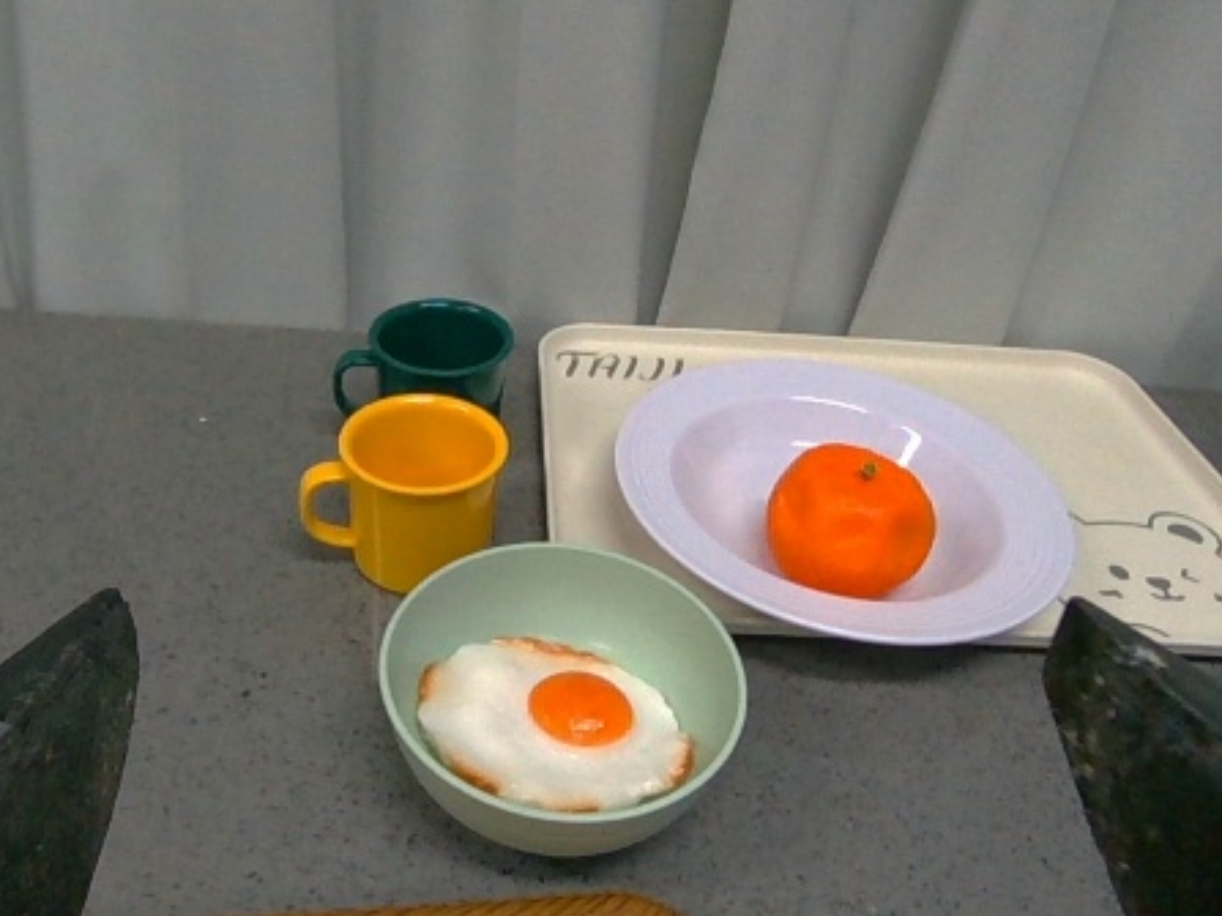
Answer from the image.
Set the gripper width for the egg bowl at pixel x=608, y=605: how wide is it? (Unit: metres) Maybe 0.132 metres.
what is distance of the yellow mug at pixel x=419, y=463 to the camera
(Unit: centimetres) Depth: 53.2 centimetres.
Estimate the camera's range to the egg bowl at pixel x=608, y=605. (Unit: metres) 0.460 metres.
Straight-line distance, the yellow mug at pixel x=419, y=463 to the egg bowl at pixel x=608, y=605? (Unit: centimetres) Looks like 12.4 centimetres.
